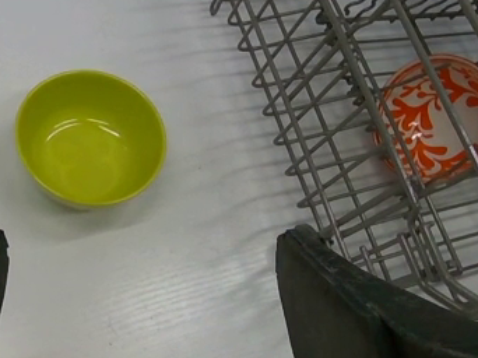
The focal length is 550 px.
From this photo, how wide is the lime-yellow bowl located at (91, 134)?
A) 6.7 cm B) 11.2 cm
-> B) 11.2 cm
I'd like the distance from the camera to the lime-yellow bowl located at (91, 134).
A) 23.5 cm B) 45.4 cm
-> B) 45.4 cm
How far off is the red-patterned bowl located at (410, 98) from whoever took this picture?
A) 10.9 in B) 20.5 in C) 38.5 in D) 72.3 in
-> B) 20.5 in
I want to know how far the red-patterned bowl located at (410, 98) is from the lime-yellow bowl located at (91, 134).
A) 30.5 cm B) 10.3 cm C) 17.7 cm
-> A) 30.5 cm
